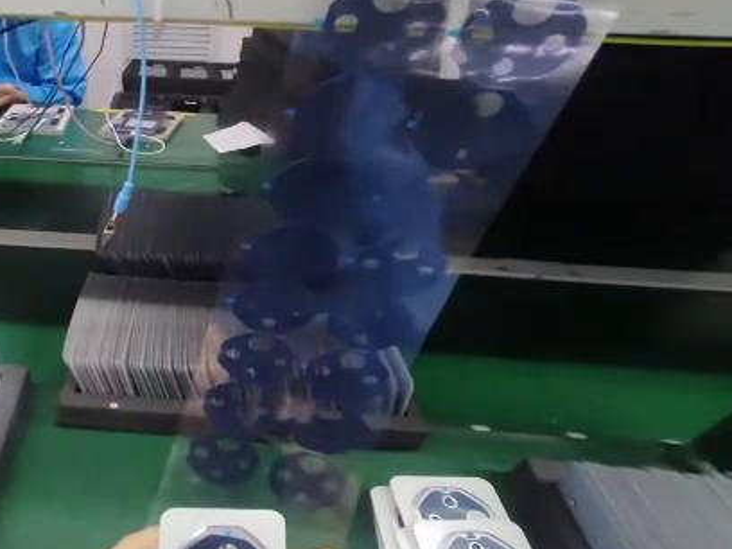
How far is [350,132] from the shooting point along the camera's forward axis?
0.30 metres

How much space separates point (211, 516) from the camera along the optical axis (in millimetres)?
324

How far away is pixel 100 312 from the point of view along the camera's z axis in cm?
47.4

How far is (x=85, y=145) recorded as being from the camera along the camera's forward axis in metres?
0.97

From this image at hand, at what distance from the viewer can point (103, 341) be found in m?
0.44

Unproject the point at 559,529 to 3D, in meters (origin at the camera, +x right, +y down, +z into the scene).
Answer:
(0.119, 0.232, 0.485)

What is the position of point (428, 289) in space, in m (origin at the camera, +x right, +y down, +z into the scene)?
(0.030, 0.011, 0.368)

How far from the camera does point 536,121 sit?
1.019 ft

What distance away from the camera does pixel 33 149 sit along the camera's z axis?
939 mm

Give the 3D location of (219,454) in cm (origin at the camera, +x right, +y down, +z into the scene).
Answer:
(-9.8, 16.6, 39.7)

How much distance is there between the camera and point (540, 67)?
0.29 metres

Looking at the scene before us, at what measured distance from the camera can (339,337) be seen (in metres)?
0.38

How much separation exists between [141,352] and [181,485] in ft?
0.43
